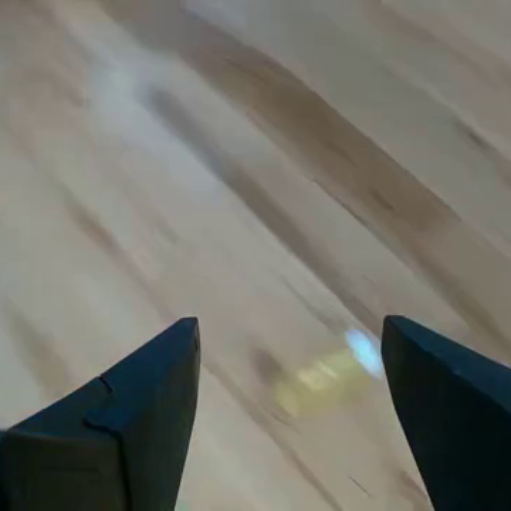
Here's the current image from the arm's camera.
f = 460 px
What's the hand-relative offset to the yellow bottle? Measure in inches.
1 inch right; 5 inches down; 6 inches forward
